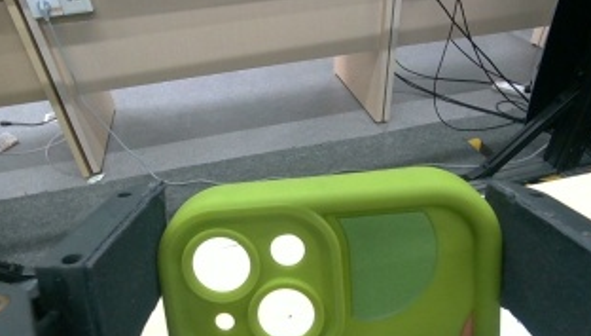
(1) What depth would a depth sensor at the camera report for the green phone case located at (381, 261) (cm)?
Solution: 8.0 cm
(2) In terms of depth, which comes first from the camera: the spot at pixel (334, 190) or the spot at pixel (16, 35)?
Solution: the spot at pixel (334, 190)
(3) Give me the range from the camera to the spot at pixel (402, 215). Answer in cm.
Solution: 7.9 cm
